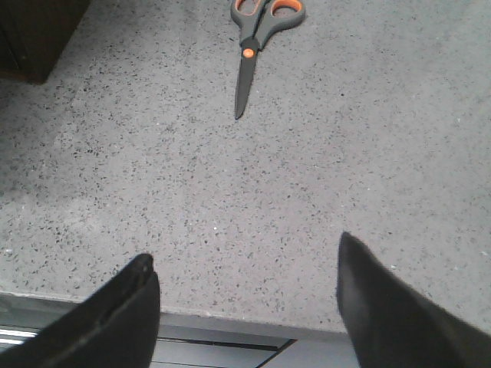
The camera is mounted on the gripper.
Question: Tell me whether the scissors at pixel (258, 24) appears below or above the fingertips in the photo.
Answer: Above

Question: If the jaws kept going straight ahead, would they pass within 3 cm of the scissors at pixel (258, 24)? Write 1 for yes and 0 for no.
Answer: 0

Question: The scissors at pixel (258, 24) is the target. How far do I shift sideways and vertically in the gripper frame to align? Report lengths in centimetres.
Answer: Right 1.0 cm, up 7.9 cm

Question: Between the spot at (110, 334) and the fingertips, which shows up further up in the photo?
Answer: The fingertips

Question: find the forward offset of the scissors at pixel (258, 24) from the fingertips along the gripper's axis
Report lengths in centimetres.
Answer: About 33.3 cm

